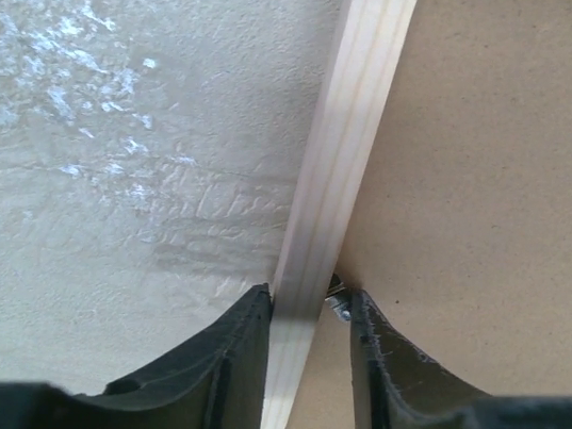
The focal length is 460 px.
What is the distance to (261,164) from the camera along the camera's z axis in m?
0.140

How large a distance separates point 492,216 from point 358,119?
0.055 metres

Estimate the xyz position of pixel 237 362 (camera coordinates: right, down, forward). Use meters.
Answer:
(-0.009, 0.029, 0.089)

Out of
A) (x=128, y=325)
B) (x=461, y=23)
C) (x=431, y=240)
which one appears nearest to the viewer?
(x=461, y=23)

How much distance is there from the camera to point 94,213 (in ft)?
0.487

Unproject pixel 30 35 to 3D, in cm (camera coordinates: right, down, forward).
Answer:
(-6.5, -4.6, 12.5)

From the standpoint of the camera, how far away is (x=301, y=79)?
128 mm

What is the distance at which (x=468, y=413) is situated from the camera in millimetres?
35

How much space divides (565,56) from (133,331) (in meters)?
0.165

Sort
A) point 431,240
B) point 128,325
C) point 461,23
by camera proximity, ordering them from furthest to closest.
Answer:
point 128,325 > point 431,240 > point 461,23

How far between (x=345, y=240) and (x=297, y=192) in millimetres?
23

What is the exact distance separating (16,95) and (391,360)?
12.0 centimetres

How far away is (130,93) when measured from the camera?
13.1 centimetres

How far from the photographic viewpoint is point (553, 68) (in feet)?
0.391

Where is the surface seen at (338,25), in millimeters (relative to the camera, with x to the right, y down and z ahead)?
(13, -48, 116)

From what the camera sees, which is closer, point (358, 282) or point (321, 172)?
point (321, 172)

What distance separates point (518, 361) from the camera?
163mm

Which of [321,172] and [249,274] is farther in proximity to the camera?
[249,274]

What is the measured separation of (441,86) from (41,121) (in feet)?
0.367

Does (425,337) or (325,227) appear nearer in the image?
(325,227)

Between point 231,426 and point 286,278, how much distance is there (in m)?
0.061

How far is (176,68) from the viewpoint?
12.8 centimetres

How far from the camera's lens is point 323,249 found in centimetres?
13.8
